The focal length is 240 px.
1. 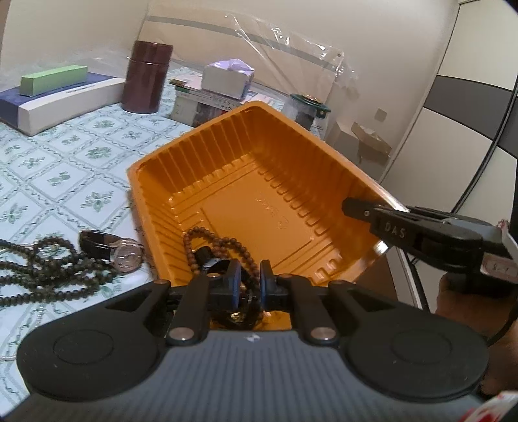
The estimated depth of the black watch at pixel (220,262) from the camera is 222 mm.
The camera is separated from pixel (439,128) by 1120 mm.
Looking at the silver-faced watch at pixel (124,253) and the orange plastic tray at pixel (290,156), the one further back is the orange plastic tray.
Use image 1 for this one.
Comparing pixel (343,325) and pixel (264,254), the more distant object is pixel (264,254).
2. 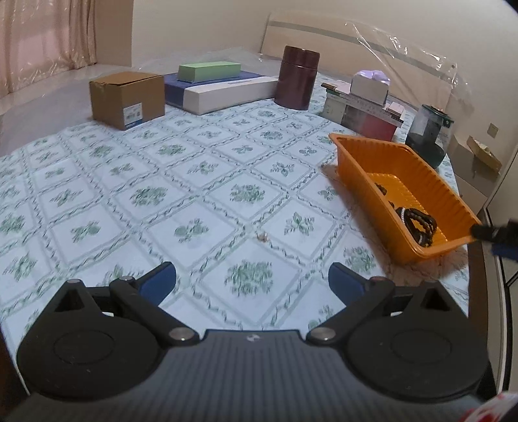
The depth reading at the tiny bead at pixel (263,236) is 273 mm.
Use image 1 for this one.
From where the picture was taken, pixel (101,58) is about 1006 mm away.
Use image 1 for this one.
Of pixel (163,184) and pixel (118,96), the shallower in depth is pixel (163,184).
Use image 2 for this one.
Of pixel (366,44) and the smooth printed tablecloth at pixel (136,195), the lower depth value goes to the smooth printed tablecloth at pixel (136,195).
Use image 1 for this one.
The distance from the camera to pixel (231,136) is 328 mm.
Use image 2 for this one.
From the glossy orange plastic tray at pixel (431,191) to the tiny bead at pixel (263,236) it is 334 mm.
